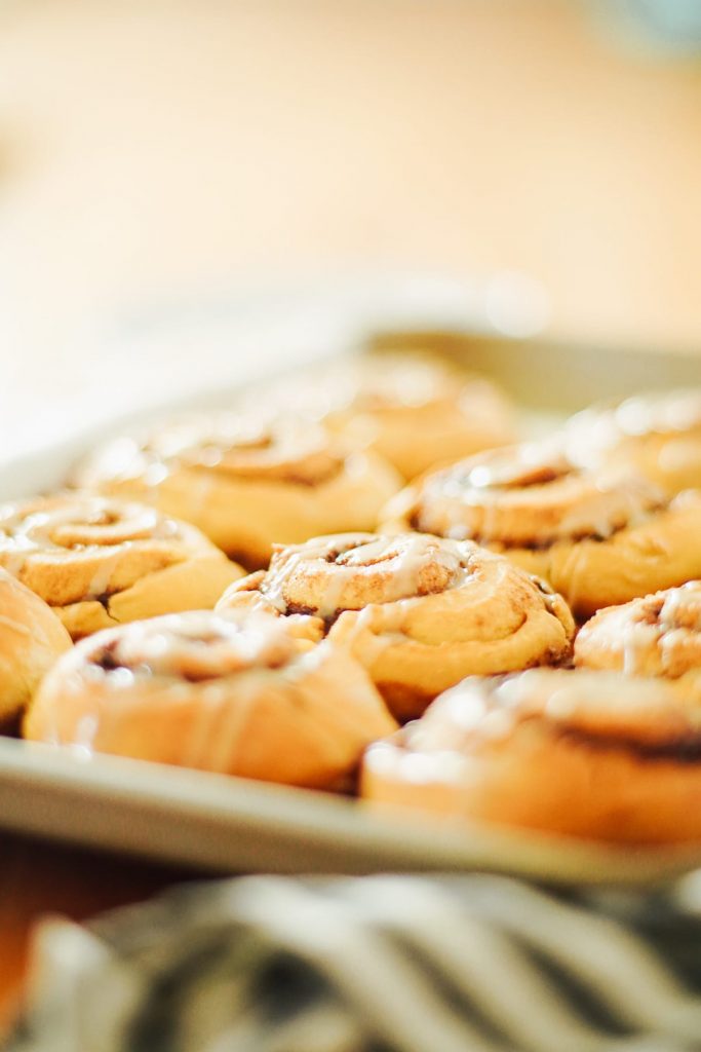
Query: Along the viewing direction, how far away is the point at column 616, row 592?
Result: 20.9 in.
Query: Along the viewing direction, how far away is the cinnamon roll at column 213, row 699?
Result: 16.7 in.
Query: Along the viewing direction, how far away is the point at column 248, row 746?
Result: 16.7 in.
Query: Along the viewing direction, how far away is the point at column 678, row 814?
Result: 15.5 in.
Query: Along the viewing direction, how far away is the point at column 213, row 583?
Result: 20.8 in.
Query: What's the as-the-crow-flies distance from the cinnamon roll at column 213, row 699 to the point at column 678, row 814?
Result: 4.3 in.
